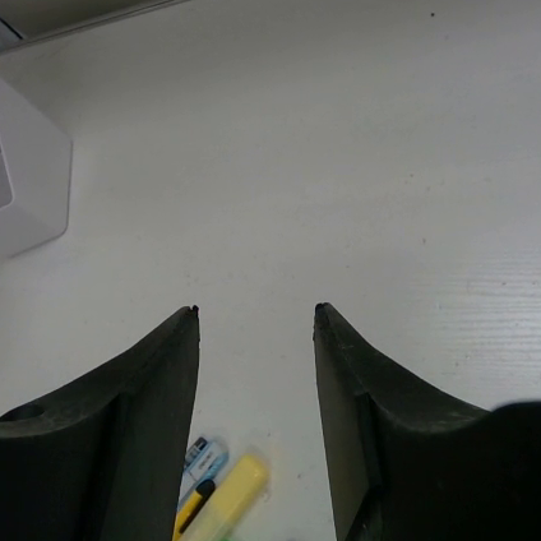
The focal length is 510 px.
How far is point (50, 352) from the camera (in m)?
0.48
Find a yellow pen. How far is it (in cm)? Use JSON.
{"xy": [204, 489], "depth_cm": 35.8}
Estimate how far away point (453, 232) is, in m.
0.37
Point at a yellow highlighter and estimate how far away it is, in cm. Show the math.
Position in the image: (248, 479)
Opposite edges: (209, 500), (236, 521)
Size in the image = √((236 − 209)² + (521 − 500)²) = 34 px
Actual size ≈ 2.3 cm
Distance = focal length × actual size / size in the image = 510 × 2.3 / 34 = 34.5 cm
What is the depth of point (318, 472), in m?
0.34
